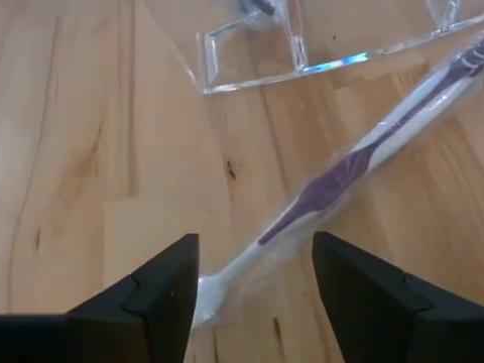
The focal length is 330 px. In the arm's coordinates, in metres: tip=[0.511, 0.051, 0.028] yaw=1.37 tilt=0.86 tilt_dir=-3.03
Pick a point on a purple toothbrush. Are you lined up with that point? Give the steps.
Purple toothbrush: at (348, 172)
Where the gripper would land if lowered straight down: (280, 262)
Offset right in the picture ≈ 0.032 m
Offset up in the picture ≈ 0.036 m
Picture right, in the arm's axes = (cos(yaw), sin(yaw)) = (cos(1.37), sin(1.37)) = (0.199, 0.980)
Picture up, in the arm's axes = (-sin(yaw), cos(yaw)) = (-0.980, 0.199)
Move = offset right × picture right + offset up × picture up = 0.032 × (0.199, 0.980) + 0.036 × (-0.980, 0.199) = (-0.029, 0.039) m
Goal = tip + move = (0.511, 0.051) + (-0.029, 0.039) = (0.482, 0.090) m
Distance to move = √((-0.029)² + 0.039²) = 0.049 m
Lined up (within 0.02 m)? 0.049 ≥ 0.02, so no
